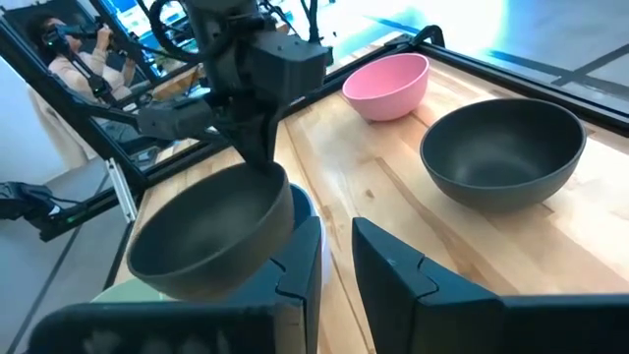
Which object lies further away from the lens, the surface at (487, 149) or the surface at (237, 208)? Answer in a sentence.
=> Comparing the surface at (487, 149) with the surface at (237, 208), the object at greater depth is the surface at (487, 149).
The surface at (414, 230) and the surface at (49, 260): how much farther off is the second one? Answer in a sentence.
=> The depth of the surface at (49, 260) exceeds that of the surface at (414, 230) by 81.3 inches.
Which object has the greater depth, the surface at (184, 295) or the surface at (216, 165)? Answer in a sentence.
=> Of the surface at (184, 295) and the surface at (216, 165), the one sitting further away is the surface at (216, 165).
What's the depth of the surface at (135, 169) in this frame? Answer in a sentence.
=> The surface at (135, 169) sits 29.1 inches from the camera.
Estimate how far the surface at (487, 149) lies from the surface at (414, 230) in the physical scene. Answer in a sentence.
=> distance from the surface at (414, 230) to the surface at (487, 149) is roughly 5.4 inches
